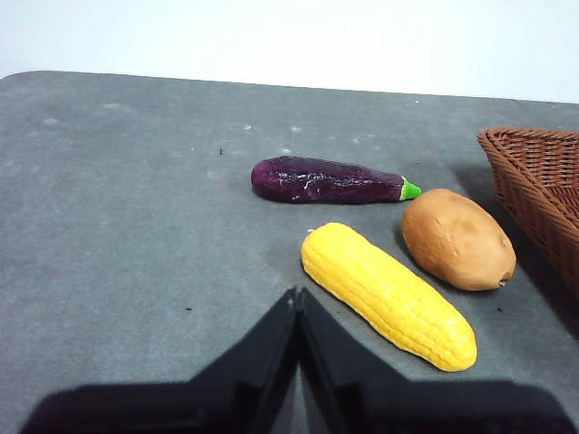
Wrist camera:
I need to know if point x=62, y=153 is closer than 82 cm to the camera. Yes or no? yes
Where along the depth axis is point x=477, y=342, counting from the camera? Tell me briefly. The distance between the lens and point x=477, y=342 is 27.1 cm.
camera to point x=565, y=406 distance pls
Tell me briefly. Point x=565, y=406 lies at roughly 23.6 cm from the camera.
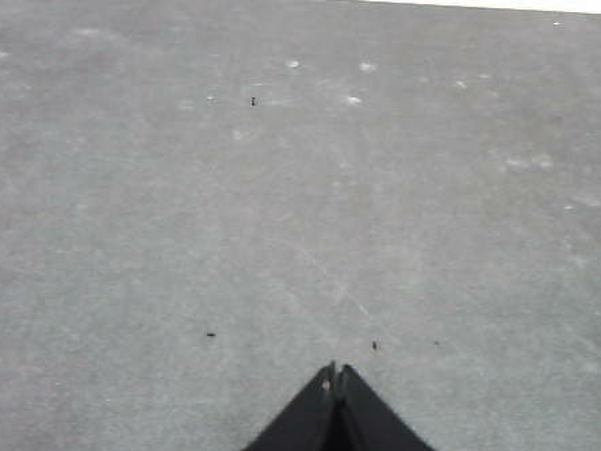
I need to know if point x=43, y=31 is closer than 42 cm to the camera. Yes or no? no
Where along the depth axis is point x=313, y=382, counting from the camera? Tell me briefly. The distance between the lens and point x=313, y=382 is 11.9 cm.
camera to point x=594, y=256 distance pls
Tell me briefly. Point x=594, y=256 lies at roughly 32.6 cm from the camera.
